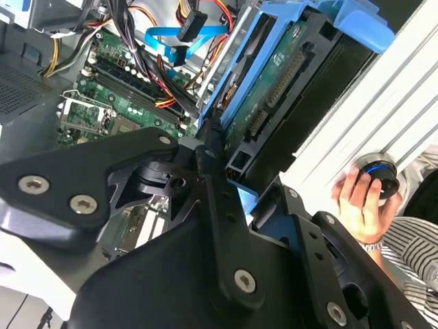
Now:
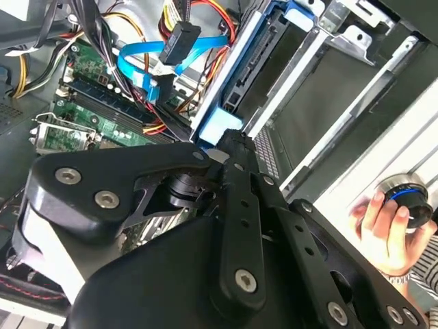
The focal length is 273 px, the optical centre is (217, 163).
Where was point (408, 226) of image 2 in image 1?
[380, 197]
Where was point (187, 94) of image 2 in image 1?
[191, 77]
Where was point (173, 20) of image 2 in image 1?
[186, 10]
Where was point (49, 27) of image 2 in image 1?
[86, 14]
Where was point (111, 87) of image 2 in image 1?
[128, 69]
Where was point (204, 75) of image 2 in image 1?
[208, 59]
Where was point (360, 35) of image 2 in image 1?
hidden
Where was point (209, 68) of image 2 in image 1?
[211, 53]
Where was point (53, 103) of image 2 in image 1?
[76, 82]
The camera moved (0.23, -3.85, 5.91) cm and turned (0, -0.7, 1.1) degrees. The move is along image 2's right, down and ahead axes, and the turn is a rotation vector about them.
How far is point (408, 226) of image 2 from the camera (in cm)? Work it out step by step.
Match in image 1: (380, 197)
Lens distortion: small
Without the rotation = (380, 197) rotated by (0, 0.7, -1.1) degrees = (385, 194)
Shift in y = 194 − 226 = -32 px
Pixels from centre = 194 − 163 = 31 px
Depth = (focal length × move down − pixels from centre × move ahead) ÷ shift = (273 × (-3.85) − 31 × 5.91) ÷ (-32) = (-1051.05 − 183.21) ÷ (-32) = -1234.26 ÷ (-32) = 38.6 cm
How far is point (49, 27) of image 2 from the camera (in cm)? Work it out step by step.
Match in image 1: (86, 14)
Lens distortion: small
Without the rotation = (86, 14) rotated by (0, 0.7, -1.1) degrees = (87, 17)
Shift in x = 87 − 49 = 38 px
Pixels from centre = 87 − 217 = -130 px
Depth = (focal length × move right − pixels from centre × move ahead) ÷ shift = (273 × 0.23 − (-130) × 5.91) ÷ 38 = (62.79 − (-768.3)) ÷ 38 = 831.09 ÷ 38 = 21.9 cm
